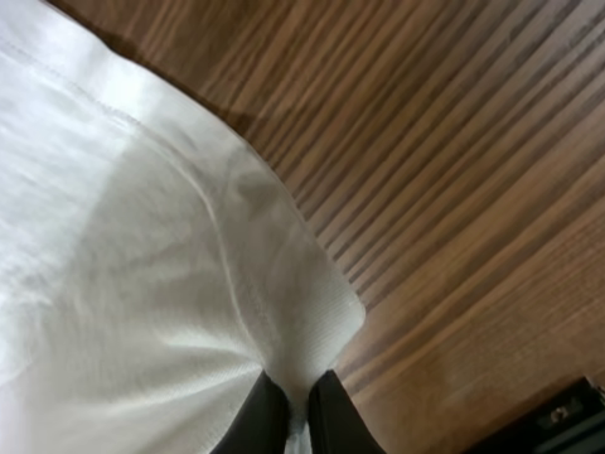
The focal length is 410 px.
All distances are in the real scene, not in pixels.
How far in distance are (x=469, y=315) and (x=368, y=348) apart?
53mm

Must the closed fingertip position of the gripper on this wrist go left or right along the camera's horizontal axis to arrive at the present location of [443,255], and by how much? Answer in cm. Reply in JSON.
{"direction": "right", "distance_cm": 6.2}

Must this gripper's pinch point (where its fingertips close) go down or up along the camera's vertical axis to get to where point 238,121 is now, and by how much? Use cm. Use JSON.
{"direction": "up", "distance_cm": 7.4}

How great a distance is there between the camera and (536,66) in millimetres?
140

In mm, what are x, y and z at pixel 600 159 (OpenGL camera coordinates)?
(115, 26, -156)

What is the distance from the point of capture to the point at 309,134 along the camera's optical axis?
0.156 meters

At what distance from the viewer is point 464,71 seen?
0.142 meters

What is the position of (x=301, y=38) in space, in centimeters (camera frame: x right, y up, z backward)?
(0.0, 6.4, -13.9)

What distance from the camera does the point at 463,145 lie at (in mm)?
156

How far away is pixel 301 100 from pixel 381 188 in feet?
0.155

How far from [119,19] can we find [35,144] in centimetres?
5.1

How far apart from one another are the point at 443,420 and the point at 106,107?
23.7 centimetres

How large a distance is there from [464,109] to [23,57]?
0.153 metres

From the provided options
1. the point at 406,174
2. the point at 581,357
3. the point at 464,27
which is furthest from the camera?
the point at 581,357

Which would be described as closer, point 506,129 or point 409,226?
point 506,129

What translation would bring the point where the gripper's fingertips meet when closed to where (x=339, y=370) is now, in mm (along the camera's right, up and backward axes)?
(20, -42, -125)

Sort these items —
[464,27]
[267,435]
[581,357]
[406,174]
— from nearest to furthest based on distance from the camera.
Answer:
[267,435]
[464,27]
[406,174]
[581,357]

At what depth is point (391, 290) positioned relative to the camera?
0.192 m

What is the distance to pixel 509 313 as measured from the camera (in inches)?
7.72

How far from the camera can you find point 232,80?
0.147m

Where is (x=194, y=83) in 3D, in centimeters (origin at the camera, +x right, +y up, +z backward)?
(-3.9, 5.2, -14.8)

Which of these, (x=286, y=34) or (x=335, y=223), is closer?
(x=286, y=34)

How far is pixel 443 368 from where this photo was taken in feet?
0.712

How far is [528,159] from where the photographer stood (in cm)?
15.7

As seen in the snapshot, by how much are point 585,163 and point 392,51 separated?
3.48 inches

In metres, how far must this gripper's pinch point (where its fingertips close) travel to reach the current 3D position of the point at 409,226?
0.098

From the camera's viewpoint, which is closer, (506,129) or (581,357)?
(506,129)
